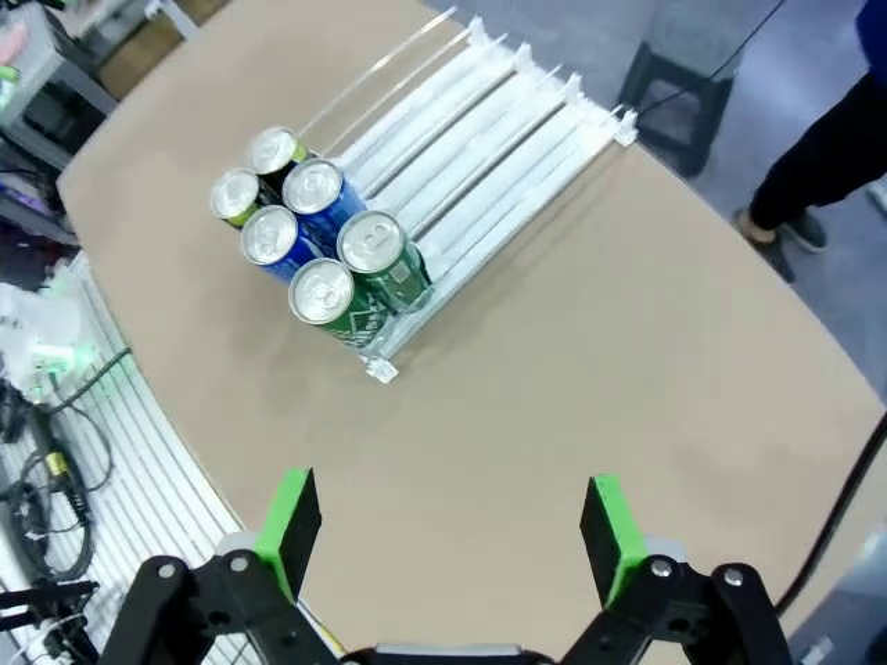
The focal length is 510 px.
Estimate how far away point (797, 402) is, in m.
0.420
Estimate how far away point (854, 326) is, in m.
1.201
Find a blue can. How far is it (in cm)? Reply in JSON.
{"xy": [319, 193], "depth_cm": 38.8}
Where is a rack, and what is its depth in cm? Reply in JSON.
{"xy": [466, 158], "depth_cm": 51.9}
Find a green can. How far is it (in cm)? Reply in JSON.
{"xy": [374, 245], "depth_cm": 37.2}
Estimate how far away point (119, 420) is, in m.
0.694
